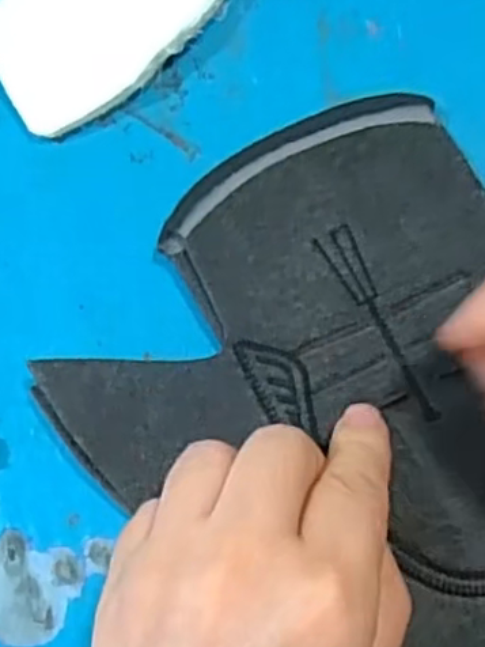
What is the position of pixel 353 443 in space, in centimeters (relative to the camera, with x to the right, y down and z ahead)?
(3.2, 3.6, 24.6)

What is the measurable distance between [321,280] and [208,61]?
0.087 metres

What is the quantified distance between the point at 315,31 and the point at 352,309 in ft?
0.319

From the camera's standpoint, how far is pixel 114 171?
293 millimetres

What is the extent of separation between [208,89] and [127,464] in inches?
5.14

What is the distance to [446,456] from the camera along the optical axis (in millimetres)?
264

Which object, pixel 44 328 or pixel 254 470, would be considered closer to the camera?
pixel 254 470

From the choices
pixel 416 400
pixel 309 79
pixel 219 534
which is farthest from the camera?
pixel 309 79

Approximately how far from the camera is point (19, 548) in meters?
0.265

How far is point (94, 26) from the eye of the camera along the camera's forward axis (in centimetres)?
29.0

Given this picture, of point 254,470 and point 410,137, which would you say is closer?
point 254,470

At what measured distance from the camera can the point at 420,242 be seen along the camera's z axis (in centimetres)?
27.5

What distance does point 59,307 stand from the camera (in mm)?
283

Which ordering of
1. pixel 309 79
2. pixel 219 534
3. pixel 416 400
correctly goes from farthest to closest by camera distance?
pixel 309 79, pixel 416 400, pixel 219 534

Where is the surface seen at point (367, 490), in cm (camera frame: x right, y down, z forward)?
(3.3, 4.5, 22.4)

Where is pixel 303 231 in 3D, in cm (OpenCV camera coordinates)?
(1.9, -2.8, 27.9)

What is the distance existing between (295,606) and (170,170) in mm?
159

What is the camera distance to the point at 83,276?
285 millimetres

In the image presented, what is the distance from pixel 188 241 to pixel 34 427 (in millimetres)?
79

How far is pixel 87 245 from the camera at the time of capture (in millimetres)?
287

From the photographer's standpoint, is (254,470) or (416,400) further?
(416,400)

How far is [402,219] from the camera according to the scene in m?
0.278

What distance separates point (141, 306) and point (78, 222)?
3.7 centimetres
